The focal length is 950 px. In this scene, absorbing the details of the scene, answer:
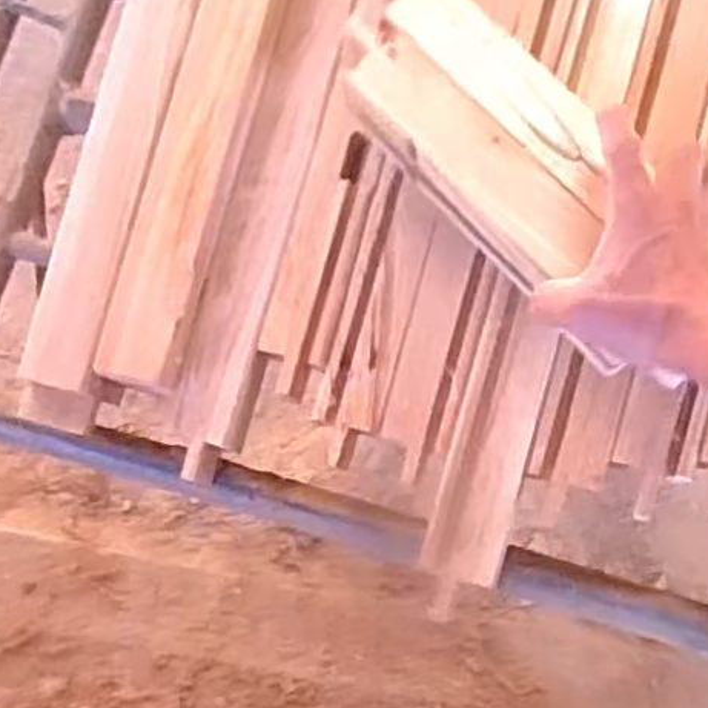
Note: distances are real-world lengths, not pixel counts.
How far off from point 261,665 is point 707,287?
0.773m

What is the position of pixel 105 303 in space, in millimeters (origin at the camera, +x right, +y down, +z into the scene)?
(-180, -35, 695)

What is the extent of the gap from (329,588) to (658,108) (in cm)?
75.3

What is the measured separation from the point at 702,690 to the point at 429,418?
719mm

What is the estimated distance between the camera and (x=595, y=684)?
113.1cm

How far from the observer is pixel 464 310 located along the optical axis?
657mm

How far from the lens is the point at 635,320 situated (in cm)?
51.7

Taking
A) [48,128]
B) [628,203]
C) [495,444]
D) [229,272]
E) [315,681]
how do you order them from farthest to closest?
[315,681], [48,128], [229,272], [495,444], [628,203]

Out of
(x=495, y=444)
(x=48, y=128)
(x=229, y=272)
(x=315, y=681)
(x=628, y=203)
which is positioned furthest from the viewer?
(x=315, y=681)

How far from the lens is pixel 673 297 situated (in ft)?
1.661

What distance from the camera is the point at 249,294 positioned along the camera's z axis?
686 millimetres

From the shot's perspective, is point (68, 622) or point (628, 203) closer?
point (628, 203)

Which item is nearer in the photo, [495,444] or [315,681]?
[495,444]

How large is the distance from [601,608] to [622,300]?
0.231 meters

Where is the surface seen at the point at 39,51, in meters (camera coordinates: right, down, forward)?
(-0.261, -0.246, 0.821)

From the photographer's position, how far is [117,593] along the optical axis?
1.184 metres

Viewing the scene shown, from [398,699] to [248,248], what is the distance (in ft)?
2.255

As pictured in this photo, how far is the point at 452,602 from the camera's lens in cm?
112.8

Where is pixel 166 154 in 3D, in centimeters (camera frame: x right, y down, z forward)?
(-13.6, -14.2, 71.2)

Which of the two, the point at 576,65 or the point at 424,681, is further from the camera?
the point at 424,681

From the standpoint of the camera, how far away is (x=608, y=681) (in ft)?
3.705

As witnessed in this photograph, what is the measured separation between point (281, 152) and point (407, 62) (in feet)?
0.386

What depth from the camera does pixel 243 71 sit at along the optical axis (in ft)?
2.353
